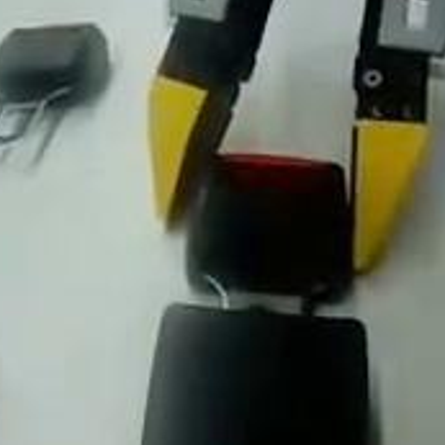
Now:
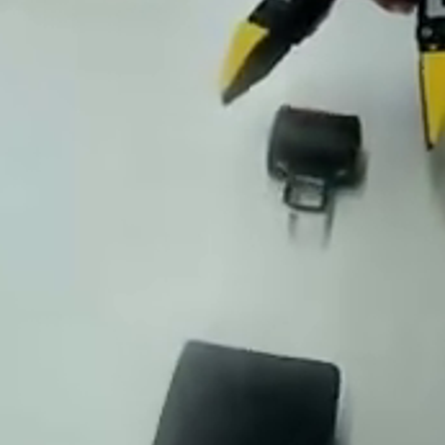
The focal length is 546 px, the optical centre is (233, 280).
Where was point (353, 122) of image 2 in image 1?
[88, 26]
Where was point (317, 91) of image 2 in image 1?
[99, 1]
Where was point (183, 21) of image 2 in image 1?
out of view
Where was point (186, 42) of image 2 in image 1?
out of view
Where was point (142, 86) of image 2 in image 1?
out of view
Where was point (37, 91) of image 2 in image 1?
out of view
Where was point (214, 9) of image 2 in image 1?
out of view
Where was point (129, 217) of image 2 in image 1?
out of view
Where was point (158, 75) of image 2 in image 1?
out of view
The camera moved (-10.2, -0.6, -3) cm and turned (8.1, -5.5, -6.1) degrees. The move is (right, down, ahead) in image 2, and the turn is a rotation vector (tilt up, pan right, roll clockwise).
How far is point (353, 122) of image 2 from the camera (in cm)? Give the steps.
In image 1: (88, 26)
Lens distortion: too large to triangulate
Estimated depth ≈ 29.0 cm
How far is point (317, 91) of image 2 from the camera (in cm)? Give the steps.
In image 1: (99, 1)
Lens distortion: too large to triangulate
Estimated depth ≈ 38.6 cm
